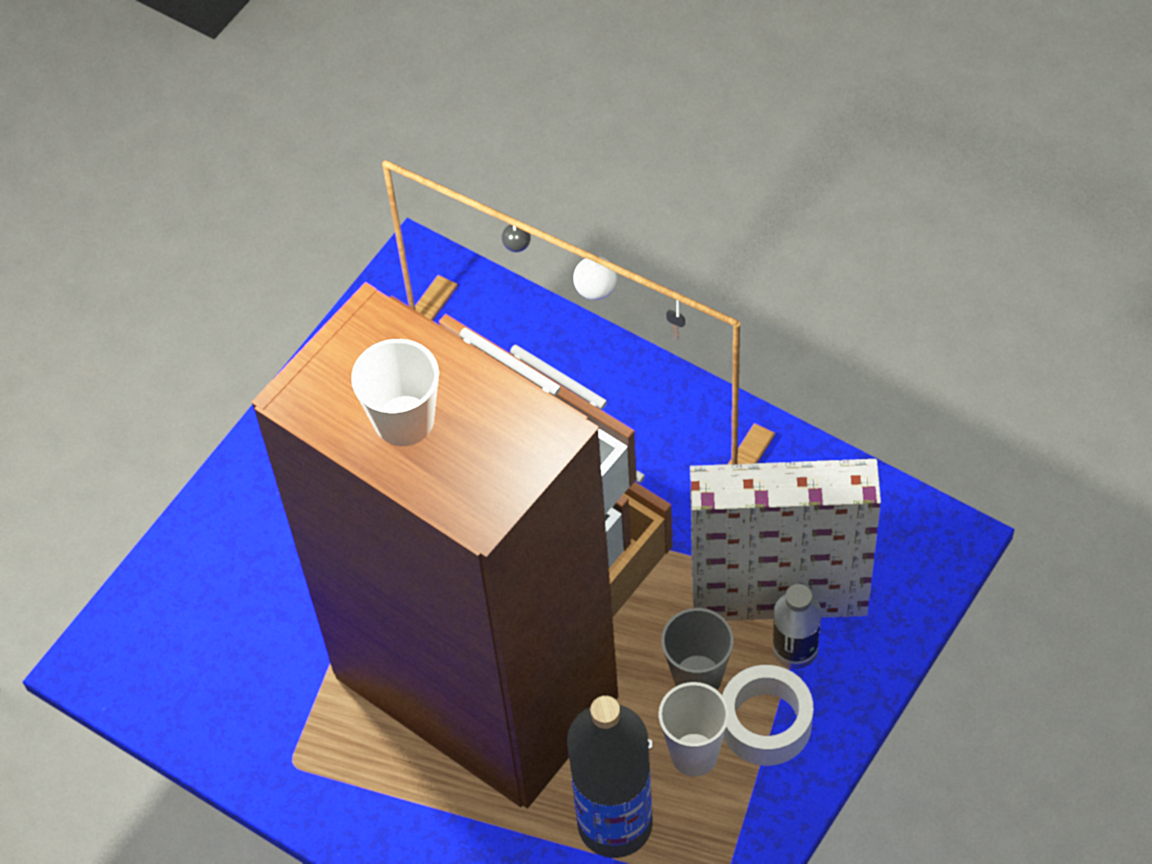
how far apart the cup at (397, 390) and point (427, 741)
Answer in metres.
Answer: 0.64
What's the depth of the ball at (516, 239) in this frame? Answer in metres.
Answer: 2.89
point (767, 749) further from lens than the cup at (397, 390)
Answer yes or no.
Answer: Yes
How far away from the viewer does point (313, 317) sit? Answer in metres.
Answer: 4.20
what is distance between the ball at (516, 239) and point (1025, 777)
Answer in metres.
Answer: 1.33
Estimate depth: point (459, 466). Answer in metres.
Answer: 2.40
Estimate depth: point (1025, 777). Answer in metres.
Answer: 3.70
